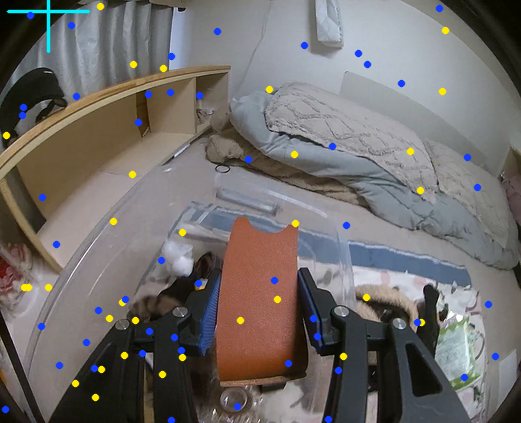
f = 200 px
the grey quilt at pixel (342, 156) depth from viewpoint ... 0.540 meters
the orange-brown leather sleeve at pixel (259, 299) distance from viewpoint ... 0.098 meters
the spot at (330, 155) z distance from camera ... 0.544 meters
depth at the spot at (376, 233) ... 0.529 meters
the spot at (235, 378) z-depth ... 0.074 meters
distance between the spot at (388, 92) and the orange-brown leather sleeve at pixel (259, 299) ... 1.099 meters
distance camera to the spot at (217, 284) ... 0.104 meters
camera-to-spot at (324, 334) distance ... 0.067 meters
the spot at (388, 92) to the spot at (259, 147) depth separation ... 0.112 meters
